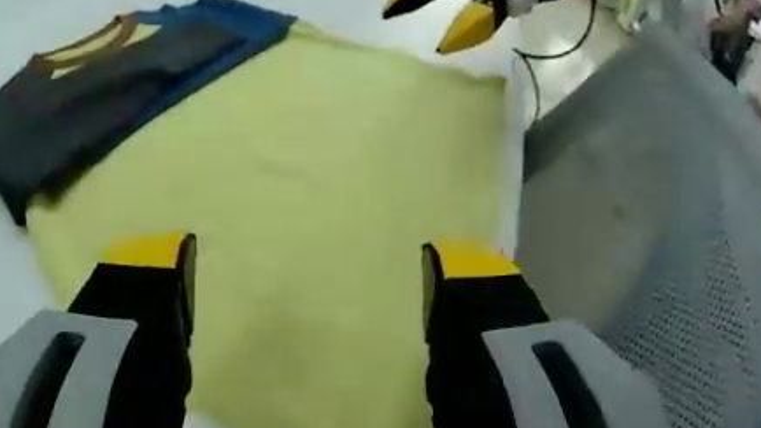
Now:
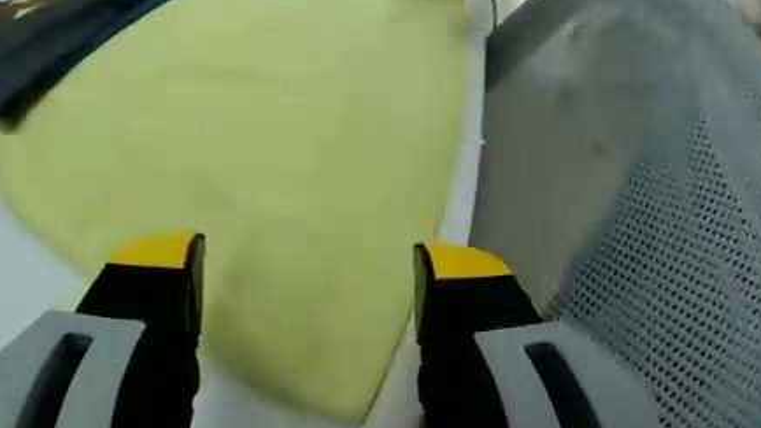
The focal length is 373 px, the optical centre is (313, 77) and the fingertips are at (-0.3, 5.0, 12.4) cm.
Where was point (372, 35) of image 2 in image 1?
[413, 130]
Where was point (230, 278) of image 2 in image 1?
[251, 355]
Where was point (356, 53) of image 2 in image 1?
[400, 153]
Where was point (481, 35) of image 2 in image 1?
[520, 131]
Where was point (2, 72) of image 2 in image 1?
[40, 140]
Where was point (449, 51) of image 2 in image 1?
[489, 151]
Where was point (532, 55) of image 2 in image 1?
[567, 155]
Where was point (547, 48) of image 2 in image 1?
[582, 141]
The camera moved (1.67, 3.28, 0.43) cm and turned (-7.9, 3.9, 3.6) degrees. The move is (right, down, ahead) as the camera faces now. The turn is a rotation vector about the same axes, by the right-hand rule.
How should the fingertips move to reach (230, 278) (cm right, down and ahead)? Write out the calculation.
In image 1: (251, 355)
Lens distortion: too large to triangulate
Depth by eye ≈ 13.6 cm
Right of the camera ≈ -3.5 cm
Down from the camera ≈ 8.4 cm
Offset = (right, down, depth) − fingertips = (-3.5, 8.4, 13.6) − (-0.3, 5.0, 12.4) = (-3.2, 3.4, 1.2) cm
Between the fingers? no
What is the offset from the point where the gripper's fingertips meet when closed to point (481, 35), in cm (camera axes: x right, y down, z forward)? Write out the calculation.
In image 1: (520, 131)
Lens distortion: too large to triangulate
Depth by eye ≈ 30.4 cm
Right of the camera ≈ 14.8 cm
Down from the camera ≈ -3.6 cm
Offset = (right, down, depth) − fingertips = (14.8, -3.6, 30.4) − (-0.3, 5.0, 12.4) = (15.1, -8.6, 18.0) cm
Between the fingers? no
